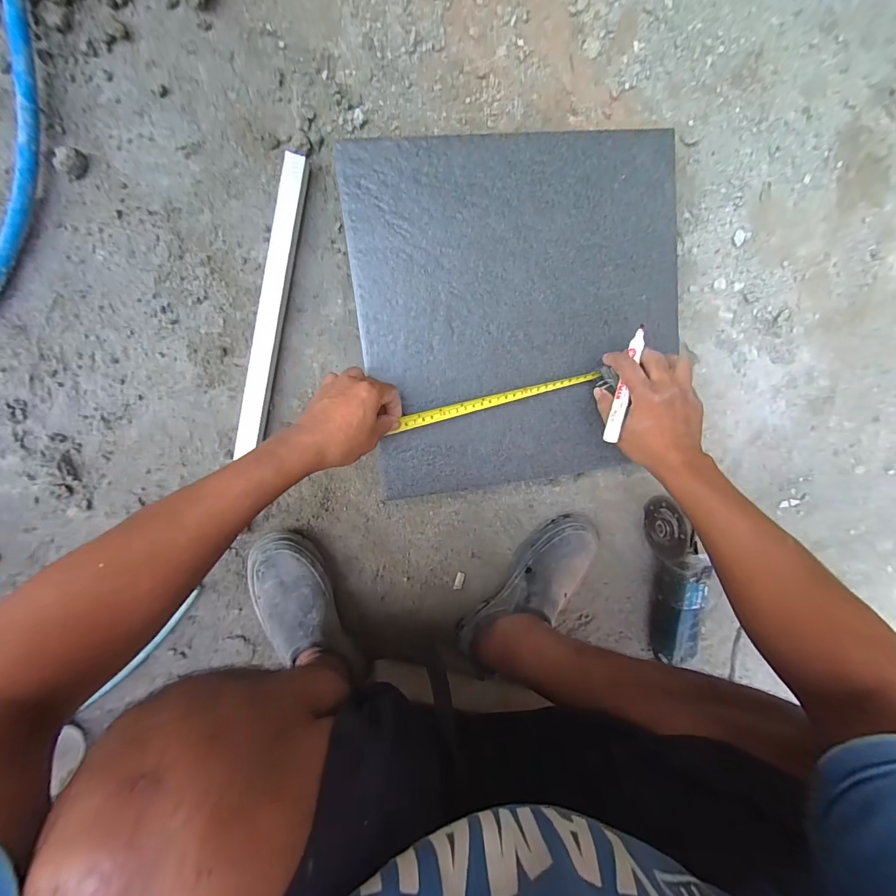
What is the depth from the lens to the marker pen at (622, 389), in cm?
43.8
